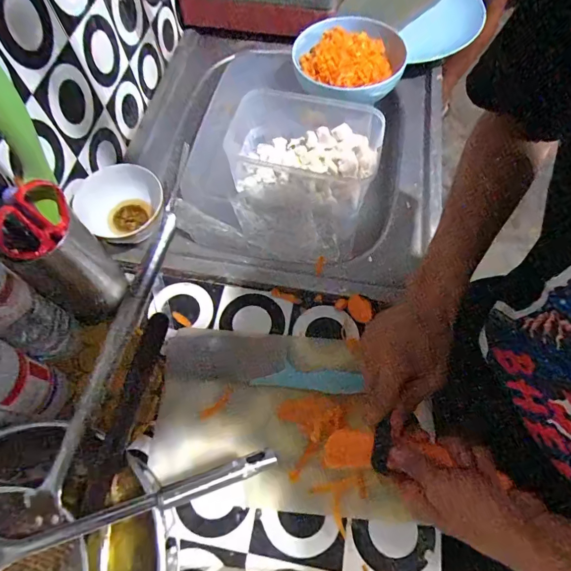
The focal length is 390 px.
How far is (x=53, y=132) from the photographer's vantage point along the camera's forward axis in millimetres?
446

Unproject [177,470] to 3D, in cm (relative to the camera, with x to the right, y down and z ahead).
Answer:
(-12.0, 20.5, 42.8)

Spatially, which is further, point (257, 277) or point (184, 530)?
point (257, 277)

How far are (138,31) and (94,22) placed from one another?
0.335 ft

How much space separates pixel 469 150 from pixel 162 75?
0.539m

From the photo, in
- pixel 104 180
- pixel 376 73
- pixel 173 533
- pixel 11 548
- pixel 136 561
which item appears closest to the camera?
pixel 11 548

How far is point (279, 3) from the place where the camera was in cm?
70.3

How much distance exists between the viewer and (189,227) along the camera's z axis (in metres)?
0.546

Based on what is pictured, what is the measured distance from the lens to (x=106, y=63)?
52.2cm

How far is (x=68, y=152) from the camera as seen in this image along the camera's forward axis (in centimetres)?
47.3

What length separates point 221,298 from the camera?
52.0 cm

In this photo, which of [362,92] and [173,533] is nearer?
[173,533]

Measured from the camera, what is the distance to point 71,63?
1.479 feet

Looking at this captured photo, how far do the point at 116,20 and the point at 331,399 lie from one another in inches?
22.18

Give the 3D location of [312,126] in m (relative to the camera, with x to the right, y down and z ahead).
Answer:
(0.039, -0.235, 0.567)

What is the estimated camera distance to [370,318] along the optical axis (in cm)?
49.7

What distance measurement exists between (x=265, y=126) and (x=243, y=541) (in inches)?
20.71

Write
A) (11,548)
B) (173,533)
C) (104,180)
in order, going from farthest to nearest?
1. (104,180)
2. (173,533)
3. (11,548)

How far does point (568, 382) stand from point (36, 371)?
490 mm

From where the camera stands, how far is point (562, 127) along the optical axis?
353 mm

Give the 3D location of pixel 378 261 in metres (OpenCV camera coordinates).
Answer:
(0.131, -0.034, 0.543)

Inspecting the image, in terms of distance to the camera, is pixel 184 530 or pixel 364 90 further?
pixel 364 90

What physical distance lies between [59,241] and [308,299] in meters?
0.295
